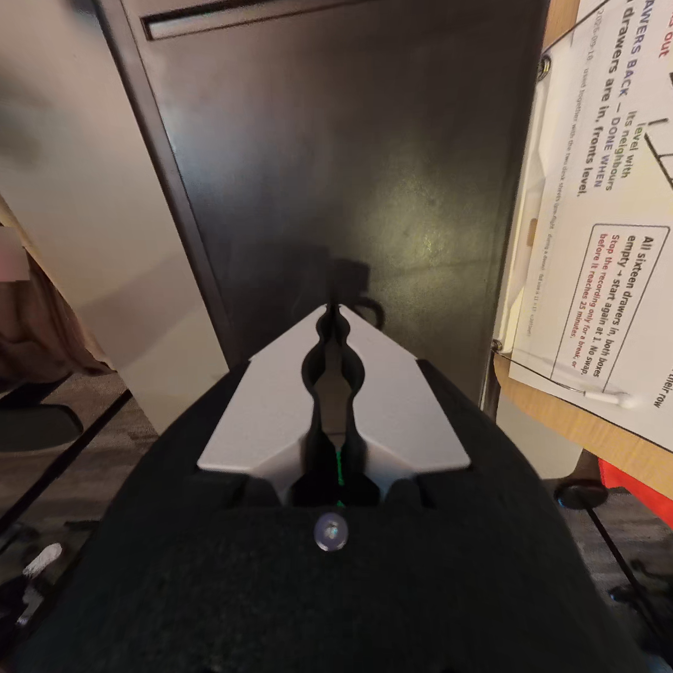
Query: Say the depth of the dark flat panel at x=346, y=164. Use a full sentence.
Result: Relative to the camera, the dark flat panel at x=346, y=164 sits at a depth of 121 mm.
Query: Can you tell me whether the wooden board at x=561, y=405 or point x=209, y=653 is closer to the camera? Use a full sentence.
Result: Looking at the wooden board at x=561, y=405 and point x=209, y=653, what sits nearer the lens is point x=209, y=653.
Query: Which one is farther, camera-wise: point x=378, y=412 or point x=165, y=136? Use a full sentence.
Result: Measured from the camera, the farther of point x=378, y=412 and point x=165, y=136 is point x=165, y=136.
Query: So how far is point x=165, y=136 from the wooden board at x=561, y=405? Use a full sentence.
Result: Going straight from point x=165, y=136 to the wooden board at x=561, y=405 covers 325 mm.
Query: What's the distance to point x=292, y=393 from the camera position? Tell me briefly.
Result: Along the camera's viewing axis, point x=292, y=393 is 83 mm out.
